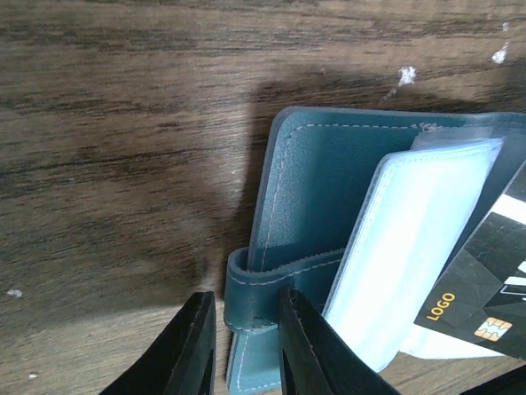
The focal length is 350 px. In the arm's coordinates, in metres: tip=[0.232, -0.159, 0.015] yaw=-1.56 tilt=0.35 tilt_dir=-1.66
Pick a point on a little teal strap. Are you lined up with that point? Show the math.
Little teal strap: at (251, 292)
Where the gripper would land: (248, 311)
Error right in the picture ≈ 0.000 m
Error up in the picture ≈ 0.009 m
Picture right, in the arm's axes = (cos(yaw), sin(yaw)) = (cos(-1.56), sin(-1.56)) = (0.011, -1.000)
Picture up, in the arm's axes = (-sin(yaw), cos(yaw)) = (1.000, 0.011)
Move = error right × picture right + error up × picture up = 0.000 × (0.011, -1.000) + 0.009 × (1.000, 0.011) = (0.009, 0.000) m
Target = tip + move = (0.232, -0.159) + (0.009, 0.000) = (0.241, -0.159) m
Length of the move = √(0.009² + 0.000²) = 0.009 m
Lined up (within 0.02 m)? 0.009 < 0.02, so yes
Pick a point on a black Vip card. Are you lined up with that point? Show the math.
Black Vip card: at (475, 305)
Where the gripper would land: (248, 311)
Error right in the picture ≈ 0.079 m
Error up in the picture ≈ -0.016 m
Picture right, in the arm's axes = (cos(yaw), sin(yaw)) = (cos(-1.56), sin(-1.56)) = (0.011, -1.000)
Picture up, in the arm's axes = (-sin(yaw), cos(yaw)) = (1.000, 0.011)
Move = error right × picture right + error up × picture up = 0.079 × (0.011, -1.000) + (-0.016) × (1.000, 0.011) = (-0.015, -0.079) m
Target = tip + move = (0.232, -0.159) + (-0.015, -0.079) = (0.217, -0.238) m
Length of the move = √((-0.015)² + (-0.079)²) = 0.080 m
Lined up (within 0.02 m)? 0.080 ≥ 0.02, so no
